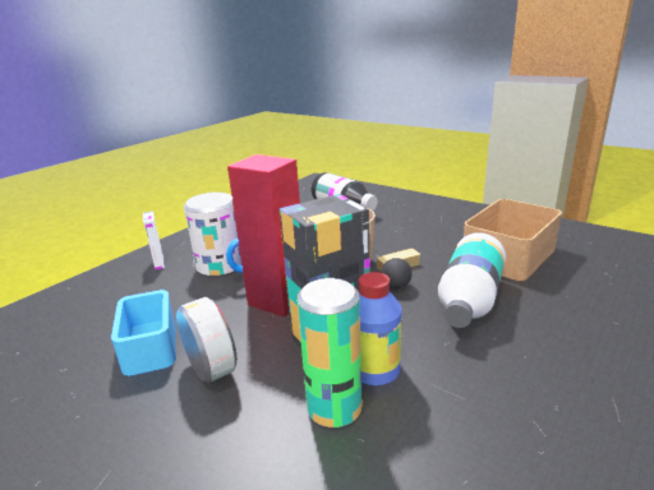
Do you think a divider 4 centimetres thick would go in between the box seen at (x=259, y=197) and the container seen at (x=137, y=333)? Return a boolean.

true

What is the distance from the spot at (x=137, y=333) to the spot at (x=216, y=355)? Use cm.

around 17 centimetres

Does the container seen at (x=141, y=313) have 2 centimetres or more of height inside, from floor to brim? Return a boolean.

true

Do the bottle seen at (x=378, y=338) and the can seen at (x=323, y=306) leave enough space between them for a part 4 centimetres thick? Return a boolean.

false

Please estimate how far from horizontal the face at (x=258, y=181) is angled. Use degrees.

around 90 deg

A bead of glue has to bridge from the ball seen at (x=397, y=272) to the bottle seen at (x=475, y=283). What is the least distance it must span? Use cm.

around 5 centimetres

